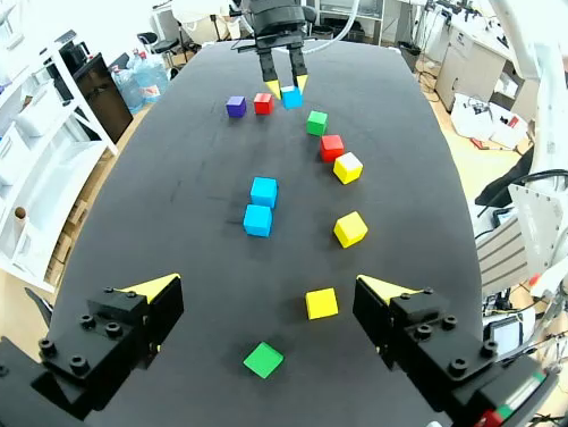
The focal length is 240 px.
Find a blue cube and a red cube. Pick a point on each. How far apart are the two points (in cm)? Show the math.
Blue cube: at (257, 219), depth ≈ 30.4 cm
Red cube: at (330, 147), depth ≈ 35.9 cm
Gap across the image ≈ 15.3 cm
Depth gap = 35.9 - 30.4 = 5.5 cm
Total distance = sqrt(gap across the image^2 + depth gap^2) = sqrt(15.3^2 + 5.5^2) = 16.3 cm
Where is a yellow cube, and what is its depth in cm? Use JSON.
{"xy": [348, 168], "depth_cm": 33.1}
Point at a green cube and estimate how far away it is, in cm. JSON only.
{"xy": [264, 357], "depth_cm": 21.0}
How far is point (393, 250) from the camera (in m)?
0.29
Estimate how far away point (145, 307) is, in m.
0.07
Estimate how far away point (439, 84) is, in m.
1.62
